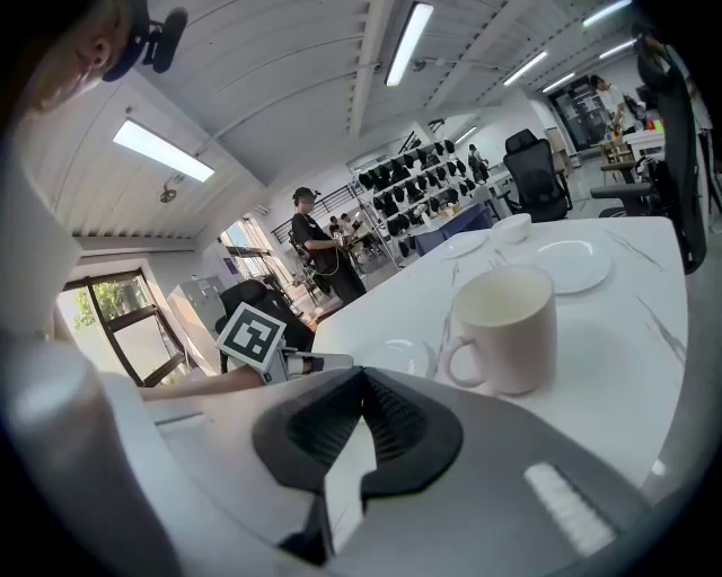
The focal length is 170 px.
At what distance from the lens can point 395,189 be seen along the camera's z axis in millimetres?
2465

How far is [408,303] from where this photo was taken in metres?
0.395

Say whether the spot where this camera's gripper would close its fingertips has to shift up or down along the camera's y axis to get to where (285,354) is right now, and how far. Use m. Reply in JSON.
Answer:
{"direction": "down", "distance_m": 0.040}

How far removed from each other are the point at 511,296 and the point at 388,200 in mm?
2758

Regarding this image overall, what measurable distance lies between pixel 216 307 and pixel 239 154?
2.256m

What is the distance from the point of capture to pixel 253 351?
0.546 feet

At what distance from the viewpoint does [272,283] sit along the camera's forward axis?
354.9 centimetres

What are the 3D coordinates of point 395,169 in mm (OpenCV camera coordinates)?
(497, -1848, 2431)

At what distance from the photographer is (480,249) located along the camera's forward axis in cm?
41.9

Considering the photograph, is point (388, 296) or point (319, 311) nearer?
point (388, 296)

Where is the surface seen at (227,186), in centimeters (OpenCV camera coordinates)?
(-222.9, -157.9, 209.1)

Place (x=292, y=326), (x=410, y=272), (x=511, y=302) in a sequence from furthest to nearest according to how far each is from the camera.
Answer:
(x=292, y=326), (x=410, y=272), (x=511, y=302)

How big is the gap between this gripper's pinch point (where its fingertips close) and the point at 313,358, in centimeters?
13.9

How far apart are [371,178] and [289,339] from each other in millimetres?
2495

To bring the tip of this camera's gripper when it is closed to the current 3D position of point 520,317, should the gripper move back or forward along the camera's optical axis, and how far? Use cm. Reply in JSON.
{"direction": "back", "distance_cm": 2.3}

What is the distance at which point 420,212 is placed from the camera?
2024 mm

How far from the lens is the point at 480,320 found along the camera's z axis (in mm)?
105

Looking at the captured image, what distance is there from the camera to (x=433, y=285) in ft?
1.315

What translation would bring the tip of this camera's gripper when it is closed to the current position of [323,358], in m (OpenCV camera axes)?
(-0.052, 0.055, 0.120)

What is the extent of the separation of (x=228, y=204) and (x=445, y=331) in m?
3.872

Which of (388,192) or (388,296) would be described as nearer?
(388,296)

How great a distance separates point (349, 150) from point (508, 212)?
121.52 inches

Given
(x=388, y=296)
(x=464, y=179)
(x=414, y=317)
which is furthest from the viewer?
(x=464, y=179)

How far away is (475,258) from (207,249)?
4.668 m

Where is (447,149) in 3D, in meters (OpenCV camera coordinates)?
(1.516, -2.470, 2.460)

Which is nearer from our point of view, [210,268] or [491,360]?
[491,360]

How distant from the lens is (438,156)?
8.552 feet
